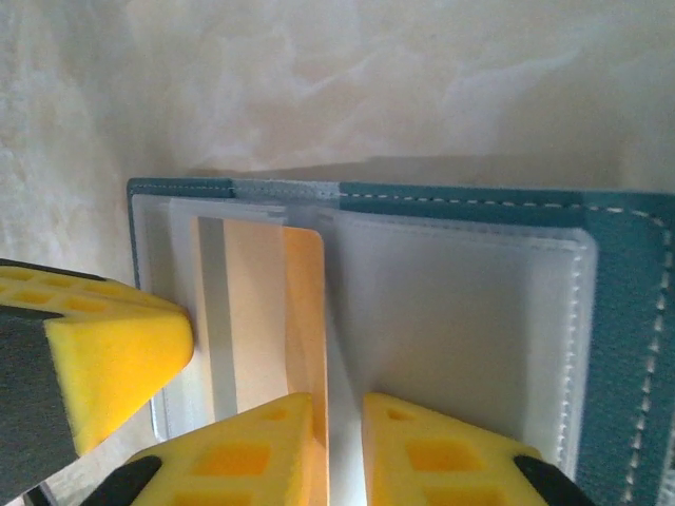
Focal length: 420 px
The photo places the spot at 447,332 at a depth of 0.074 m.
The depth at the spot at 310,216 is 0.091 m.
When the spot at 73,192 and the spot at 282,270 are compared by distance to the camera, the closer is the spot at 282,270.
